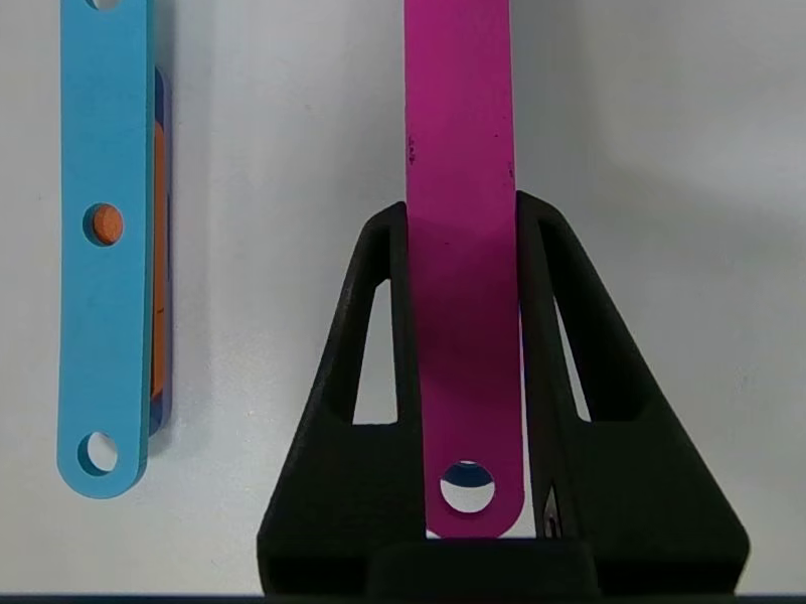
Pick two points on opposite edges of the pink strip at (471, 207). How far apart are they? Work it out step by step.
True size ≈ 2.0 cm
Edges: (407, 210), (516, 206)
Size in the image = √((516 − 407)² + (210 − 206)²) = 109 px
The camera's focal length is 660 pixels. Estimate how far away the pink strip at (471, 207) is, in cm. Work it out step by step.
Depth = focal length × true size / size in the image = 660 × 2.0 / 109 = 12.1 cm
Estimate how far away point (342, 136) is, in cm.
14.3
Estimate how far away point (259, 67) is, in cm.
14.5
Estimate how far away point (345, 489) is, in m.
0.078
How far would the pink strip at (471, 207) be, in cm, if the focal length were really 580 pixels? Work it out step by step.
Depth = focal length × true size / size in the image = 580 × 2.0 / 109 = 10.6 cm
